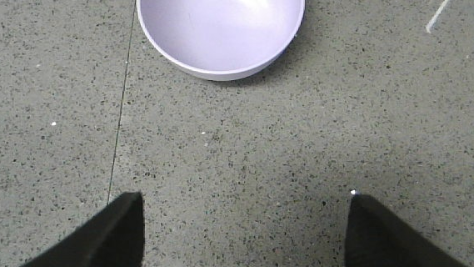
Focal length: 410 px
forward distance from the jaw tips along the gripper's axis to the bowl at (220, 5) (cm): 29
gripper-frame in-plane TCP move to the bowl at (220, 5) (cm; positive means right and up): [-2, 3]
